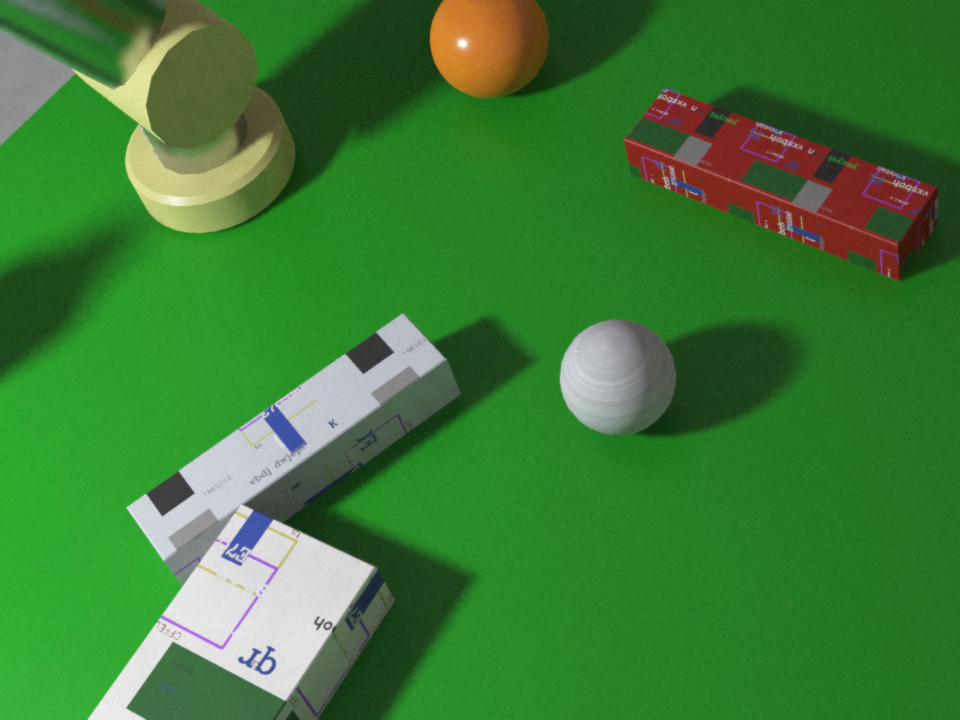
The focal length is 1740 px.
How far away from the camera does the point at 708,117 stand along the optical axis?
1.032m

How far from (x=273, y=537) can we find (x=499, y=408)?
152 millimetres

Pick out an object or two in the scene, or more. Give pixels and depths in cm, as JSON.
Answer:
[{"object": "ball", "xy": [617, 377], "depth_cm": 91.2}]

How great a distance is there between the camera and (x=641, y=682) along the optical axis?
2.866 feet

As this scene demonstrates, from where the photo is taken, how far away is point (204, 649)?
35.09 inches

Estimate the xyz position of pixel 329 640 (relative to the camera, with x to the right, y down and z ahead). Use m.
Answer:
(-0.076, 0.142, 0.882)

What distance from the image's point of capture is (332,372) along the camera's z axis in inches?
38.50

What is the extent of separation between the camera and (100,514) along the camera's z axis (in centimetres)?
100.2

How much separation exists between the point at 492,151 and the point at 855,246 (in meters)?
0.246

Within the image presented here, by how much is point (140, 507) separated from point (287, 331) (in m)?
0.155

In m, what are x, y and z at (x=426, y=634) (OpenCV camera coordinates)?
(-0.028, 0.144, 0.914)

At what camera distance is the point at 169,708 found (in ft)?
2.874

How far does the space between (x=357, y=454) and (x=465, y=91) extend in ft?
0.866

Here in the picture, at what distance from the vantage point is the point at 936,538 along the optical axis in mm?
884

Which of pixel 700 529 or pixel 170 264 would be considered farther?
pixel 170 264

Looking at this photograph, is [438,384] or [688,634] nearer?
[688,634]

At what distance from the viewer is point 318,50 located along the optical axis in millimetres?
1184

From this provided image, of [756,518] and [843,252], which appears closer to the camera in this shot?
[756,518]
